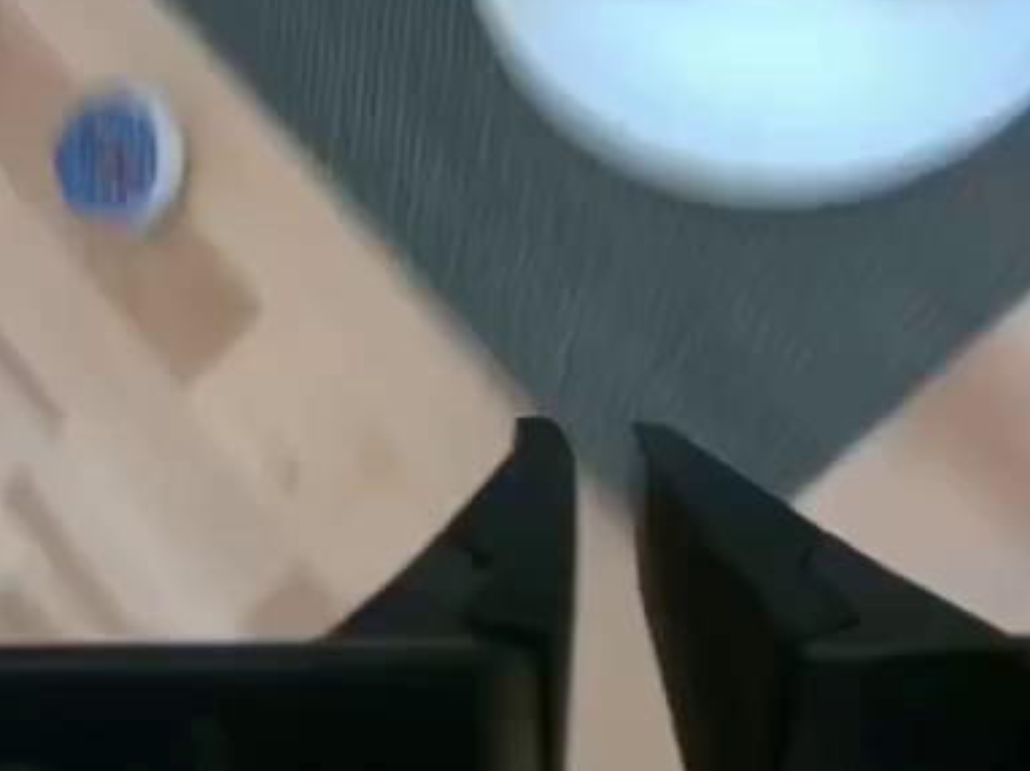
How wide does the hand have to open to take the small blue donut?
4.6 centimetres
What is the depth value of the small blue donut?
31.0 centimetres
